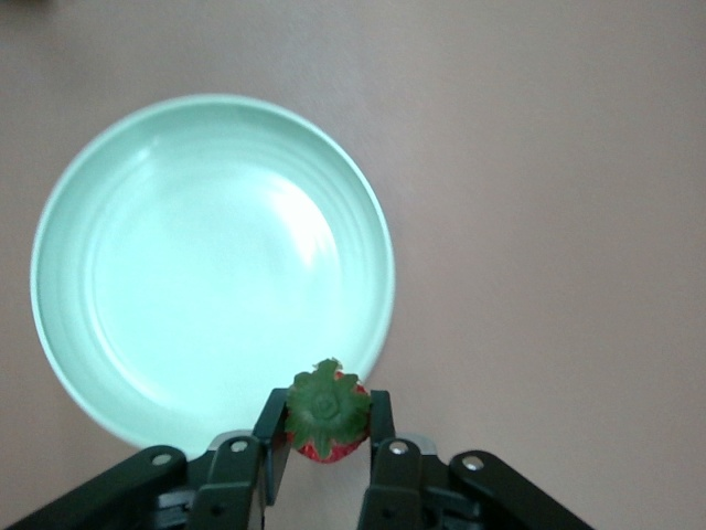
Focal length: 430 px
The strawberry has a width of 2.9 cm.
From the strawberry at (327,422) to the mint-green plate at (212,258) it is 15.1 cm.
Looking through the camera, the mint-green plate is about 25.3 cm away.
